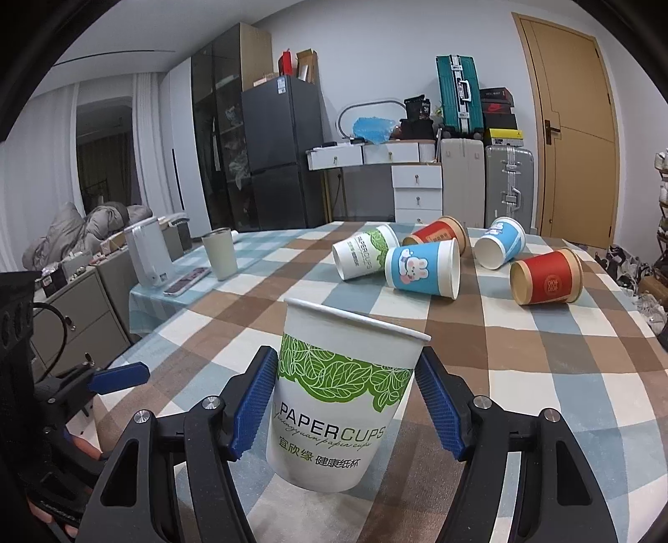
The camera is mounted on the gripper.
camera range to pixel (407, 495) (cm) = 11
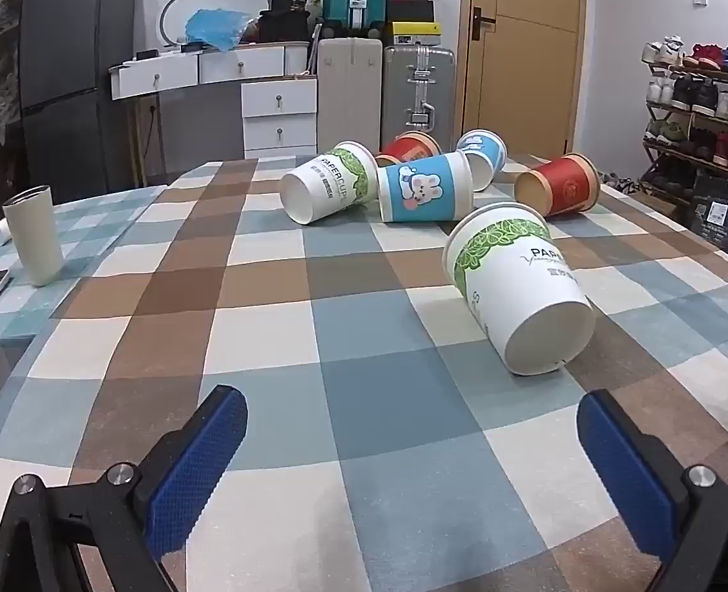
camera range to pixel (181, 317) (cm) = 25
